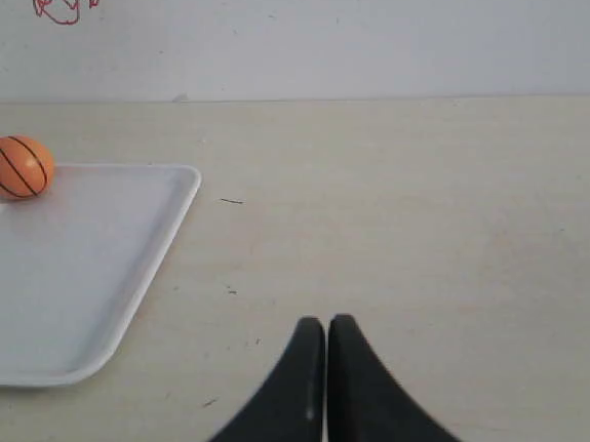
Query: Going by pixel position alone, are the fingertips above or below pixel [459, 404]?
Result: above
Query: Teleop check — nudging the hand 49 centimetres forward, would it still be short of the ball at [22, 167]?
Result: no
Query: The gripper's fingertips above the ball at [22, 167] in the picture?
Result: no
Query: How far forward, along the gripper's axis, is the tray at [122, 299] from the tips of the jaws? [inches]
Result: 7.8 inches
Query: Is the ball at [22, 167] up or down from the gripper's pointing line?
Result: down
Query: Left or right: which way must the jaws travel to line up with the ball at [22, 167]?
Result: left
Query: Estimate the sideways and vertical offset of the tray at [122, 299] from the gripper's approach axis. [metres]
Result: 0.133 metres to the left, 0.097 metres down
